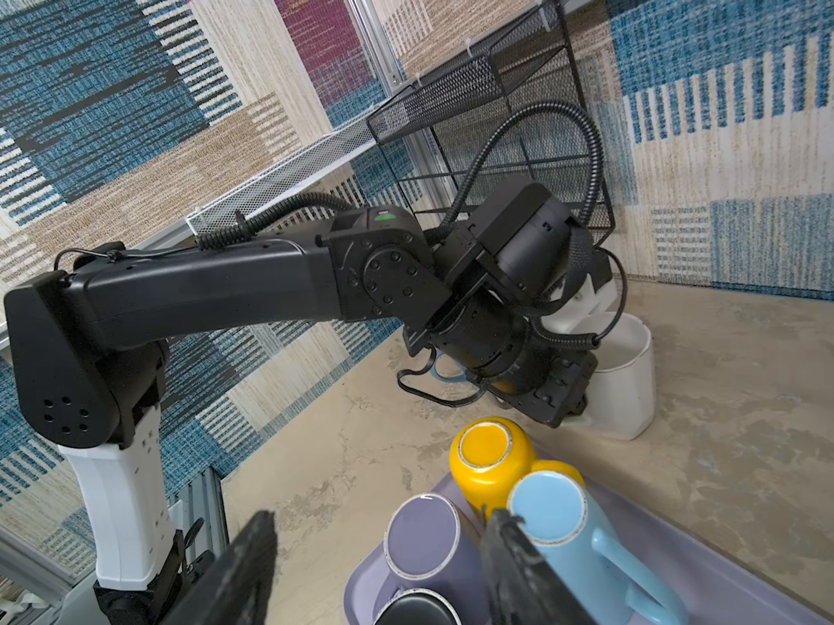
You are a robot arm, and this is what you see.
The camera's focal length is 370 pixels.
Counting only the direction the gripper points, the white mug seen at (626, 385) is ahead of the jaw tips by 8.9 inches.
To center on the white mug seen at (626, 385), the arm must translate right.
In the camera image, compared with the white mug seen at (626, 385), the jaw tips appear lower.
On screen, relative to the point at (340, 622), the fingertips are higher.
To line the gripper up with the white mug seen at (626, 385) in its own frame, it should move 9.4 inches right and 4.8 inches down.
